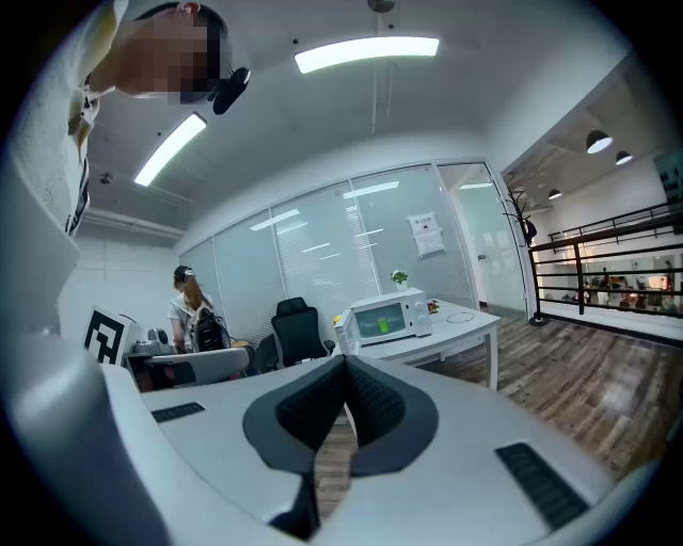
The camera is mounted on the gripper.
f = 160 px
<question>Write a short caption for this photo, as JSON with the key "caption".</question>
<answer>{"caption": "A gripper's wide-angle view of an office with a microwave on a white table"}</answer>
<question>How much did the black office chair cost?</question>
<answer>The photo can't show what the chair cost.</answer>
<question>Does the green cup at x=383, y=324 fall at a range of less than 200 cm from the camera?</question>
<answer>Yep</answer>
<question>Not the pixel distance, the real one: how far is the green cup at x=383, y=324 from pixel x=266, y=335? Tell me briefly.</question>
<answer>My estimate is 177 cm.</answer>
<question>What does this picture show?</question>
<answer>A fisheye view of a bright office with a gripper in front, a white microwave on a white table, a black office chair, frosted glass partitions, a person with a backpack facing away, and another person close to the camera at the upper left.</answer>
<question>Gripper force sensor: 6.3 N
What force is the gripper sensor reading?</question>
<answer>The gripper force sensor reads 6.3 N.</answer>
